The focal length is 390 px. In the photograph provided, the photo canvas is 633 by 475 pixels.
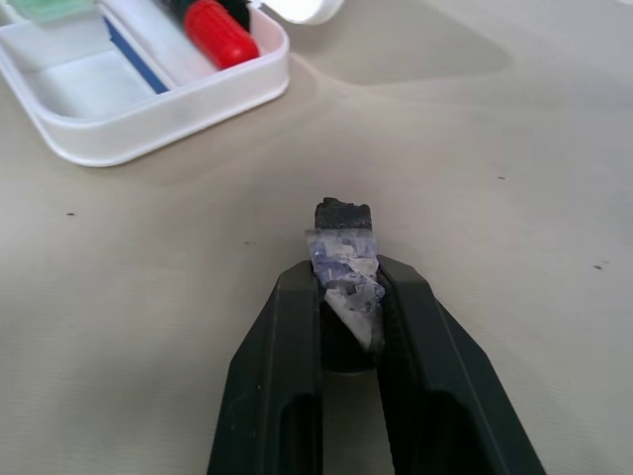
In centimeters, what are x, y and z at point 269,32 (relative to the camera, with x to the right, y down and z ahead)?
(-1.6, -7.9, 14.9)

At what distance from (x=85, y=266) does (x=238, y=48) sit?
0.091 m

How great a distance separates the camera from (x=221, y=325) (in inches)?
3.75

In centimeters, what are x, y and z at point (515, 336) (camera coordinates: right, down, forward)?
(5.2, 2.5, 9.8)

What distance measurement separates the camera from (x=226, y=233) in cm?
11.1

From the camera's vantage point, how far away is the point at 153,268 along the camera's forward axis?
0.103 meters

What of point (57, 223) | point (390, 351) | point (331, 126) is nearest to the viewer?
point (390, 351)

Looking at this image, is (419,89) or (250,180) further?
(419,89)

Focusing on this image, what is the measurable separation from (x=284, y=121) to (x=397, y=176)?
0.152 ft

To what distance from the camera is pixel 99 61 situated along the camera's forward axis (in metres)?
0.153

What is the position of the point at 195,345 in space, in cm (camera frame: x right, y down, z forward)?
(-2.7, 2.6, 9.2)

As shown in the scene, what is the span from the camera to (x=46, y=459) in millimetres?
77

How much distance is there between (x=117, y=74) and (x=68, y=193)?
60 millimetres

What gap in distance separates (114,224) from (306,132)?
0.071 metres

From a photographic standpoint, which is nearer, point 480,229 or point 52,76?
point 480,229

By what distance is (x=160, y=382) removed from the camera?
8.7 centimetres

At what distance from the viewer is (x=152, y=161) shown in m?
0.127

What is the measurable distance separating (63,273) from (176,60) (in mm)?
91

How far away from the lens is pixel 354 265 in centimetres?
8.3

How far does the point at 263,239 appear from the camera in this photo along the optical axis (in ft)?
0.362

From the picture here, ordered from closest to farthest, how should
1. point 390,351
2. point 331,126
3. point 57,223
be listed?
point 390,351 → point 57,223 → point 331,126

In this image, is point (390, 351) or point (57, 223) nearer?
point (390, 351)
